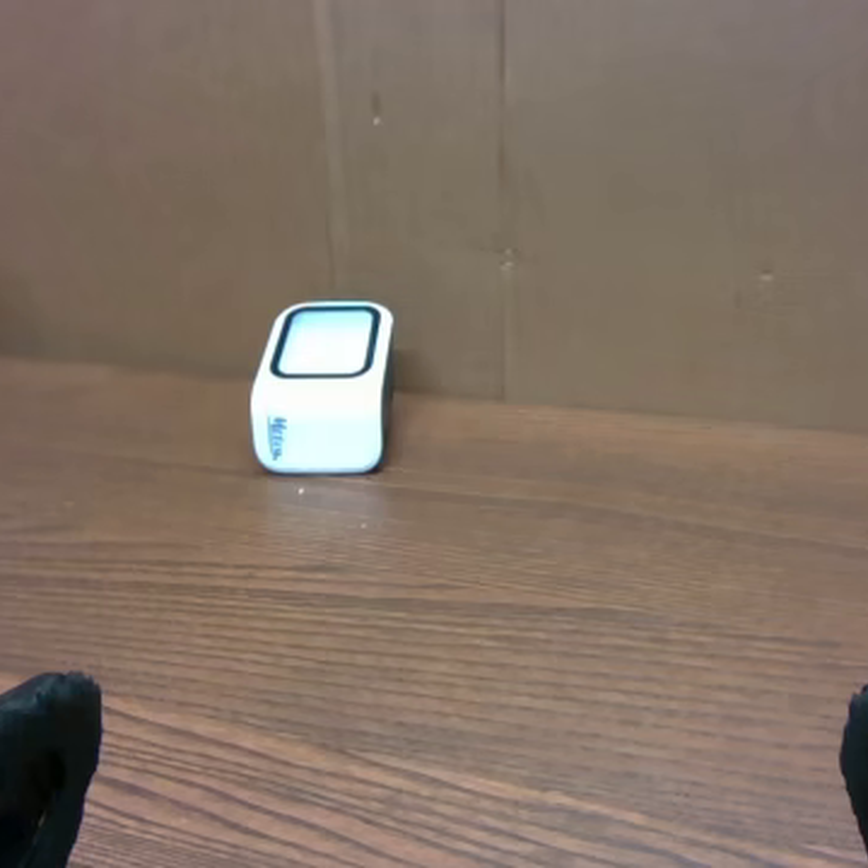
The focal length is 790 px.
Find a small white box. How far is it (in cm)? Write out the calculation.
Position in the image: (321, 394)
Opposite edges: (254, 388), (389, 388)
Apparent size = 389 - 254 = 135 px
True size: about 9.3 cm
Distance = focal length * true size / apparent size = 790 * 9.3 / 135 = 54.4 cm
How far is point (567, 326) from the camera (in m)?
0.622
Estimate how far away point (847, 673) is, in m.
0.360
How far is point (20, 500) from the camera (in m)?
0.524
